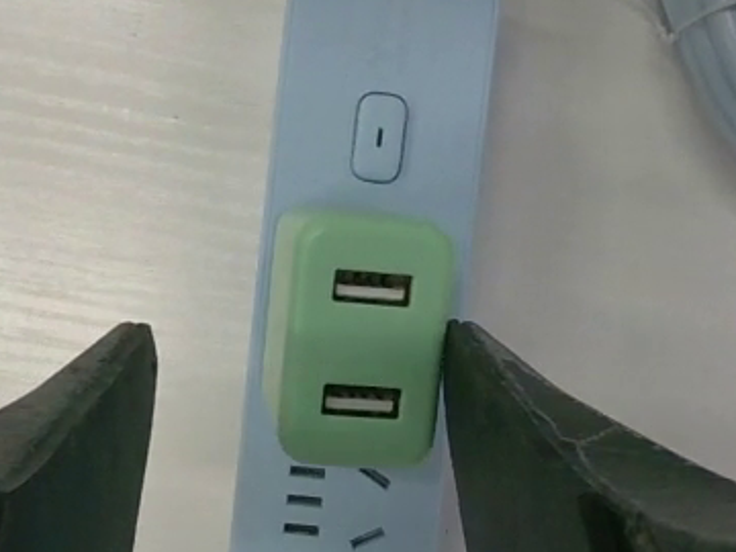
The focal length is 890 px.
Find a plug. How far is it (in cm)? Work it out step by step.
Pixel: (354, 338)
Endpoints: (351, 464), (366, 213)
Span in pixels = √((366 - 351)² + (464 - 213)²) = 251 px
True span ≈ 4.0 cm
Distance = focal length · true span / span in pixels = 890 · 4.0 / 251 = 14.2 cm
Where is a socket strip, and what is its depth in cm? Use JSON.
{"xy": [389, 52], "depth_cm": 18.1}
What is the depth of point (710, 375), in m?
0.215
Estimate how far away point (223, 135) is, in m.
0.210
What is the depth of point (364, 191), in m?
0.182
